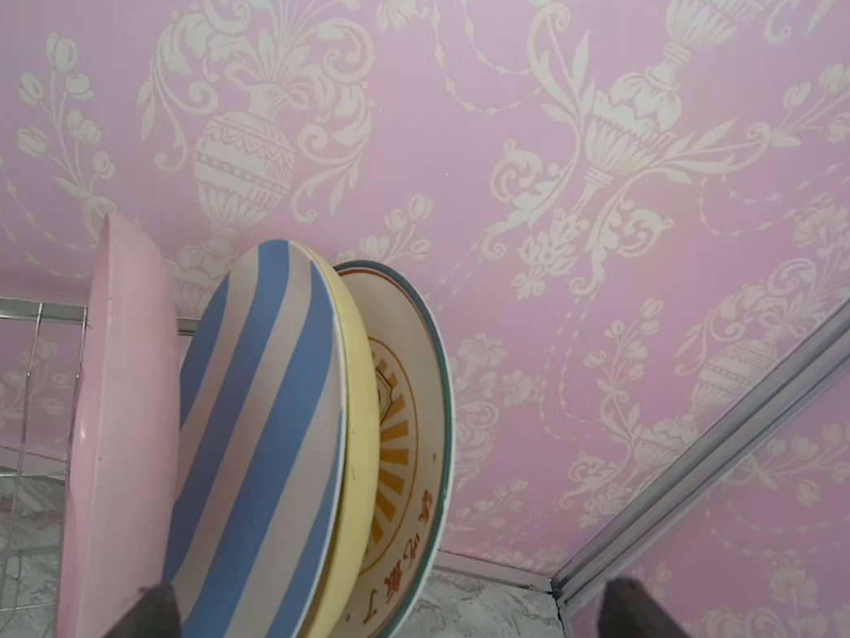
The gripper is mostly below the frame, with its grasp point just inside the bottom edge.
Q1. you're the gripper. is the yellow plate @ 354,516 less than 0.2 meters from your fingertips?
A1. yes

Q2. How much space is there between your fingertips and the blue-white striped plate @ 262,430? Measure in m. Leave out the unit.
A2. 0.18

Q3. Looking at the image, is the pink plate @ 126,417 situated on the gripper's left or right?
A3. left

Q4. What is the forward (approach-axis) distance from the jaw tips to the pink plate @ 126,417? Measure in m. Leave out the unit.
A4. 0.07

